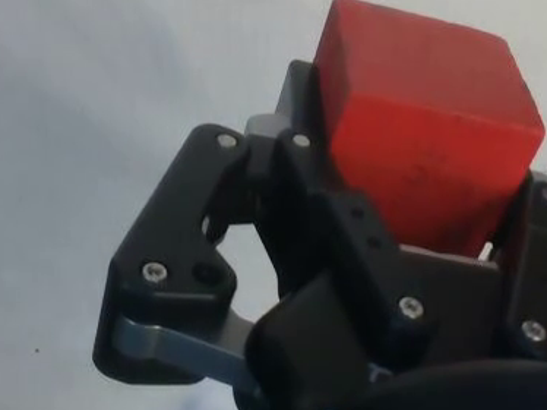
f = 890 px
The distance between the lens and pixel (24, 300) is 25.1 in.
The distance between the camera and pixel (250, 69) comes out to 20.8 in.
Pixel (13, 138) and pixel (206, 101) sit about 4.8 in from each other.
The picture puts pixel (125, 101) at a depth of 21.2 in.
The distance between the camera and pixel (206, 101) comes out to 21.3 in.
Looking through the camera, pixel (236, 126) is about 21.7 in away.
The depth of pixel (13, 138) is 21.7 in.
